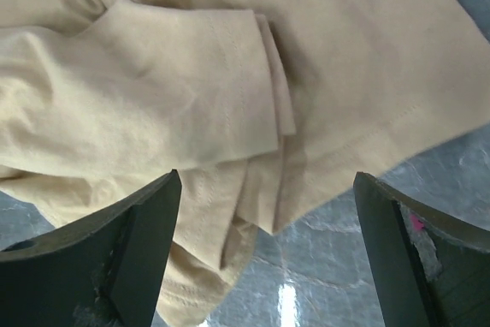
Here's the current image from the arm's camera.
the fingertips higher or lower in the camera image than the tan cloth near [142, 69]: Lower
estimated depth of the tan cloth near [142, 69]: 17.8 cm
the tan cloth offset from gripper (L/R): Left 6.7 cm
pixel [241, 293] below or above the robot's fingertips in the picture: Below
